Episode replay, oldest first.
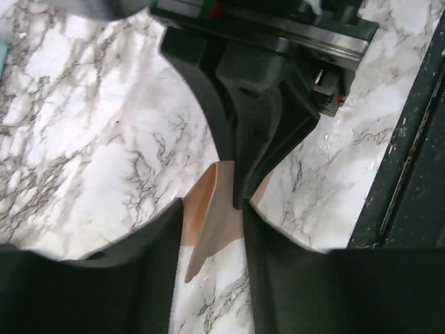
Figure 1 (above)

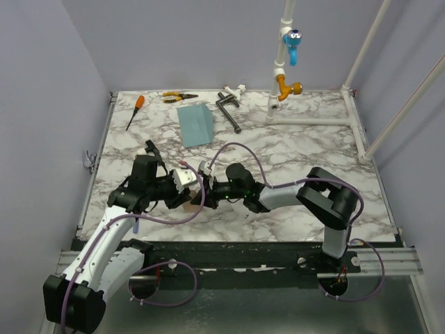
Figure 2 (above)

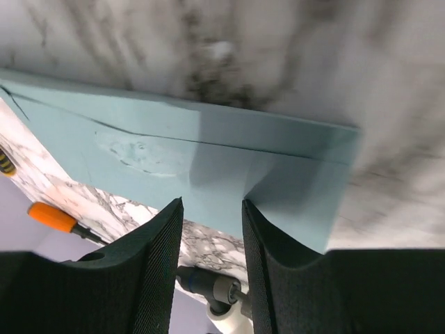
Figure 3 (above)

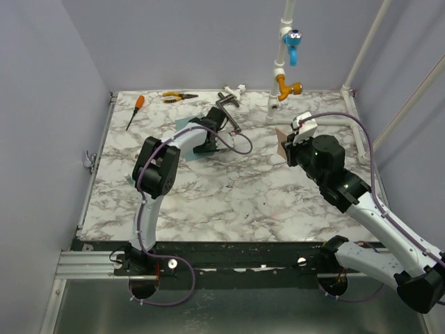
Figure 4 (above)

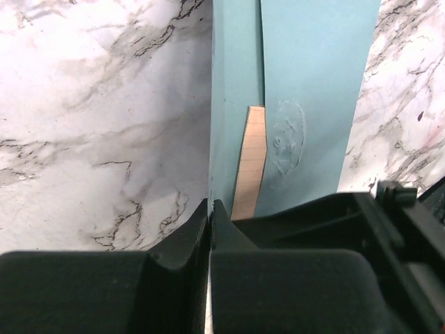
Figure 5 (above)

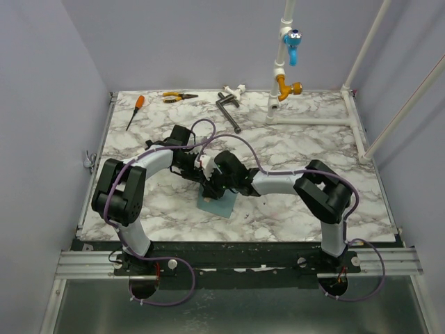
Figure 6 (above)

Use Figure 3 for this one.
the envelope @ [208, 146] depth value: 125 mm
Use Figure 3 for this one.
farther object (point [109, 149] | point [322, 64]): point [109, 149]
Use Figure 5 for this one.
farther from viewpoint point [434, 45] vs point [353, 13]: point [434, 45]
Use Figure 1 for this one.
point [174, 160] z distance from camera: 274 mm
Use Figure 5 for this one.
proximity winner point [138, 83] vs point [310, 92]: point [138, 83]
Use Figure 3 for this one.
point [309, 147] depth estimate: 100 mm
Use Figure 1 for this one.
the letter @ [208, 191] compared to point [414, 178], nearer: the letter @ [208, 191]
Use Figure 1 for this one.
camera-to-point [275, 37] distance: 83 mm
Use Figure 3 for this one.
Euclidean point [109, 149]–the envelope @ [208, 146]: 80 mm
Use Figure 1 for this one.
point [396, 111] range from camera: 262 mm
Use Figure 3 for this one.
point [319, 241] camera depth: 147 mm
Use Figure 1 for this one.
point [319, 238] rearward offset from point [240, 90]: 163 mm
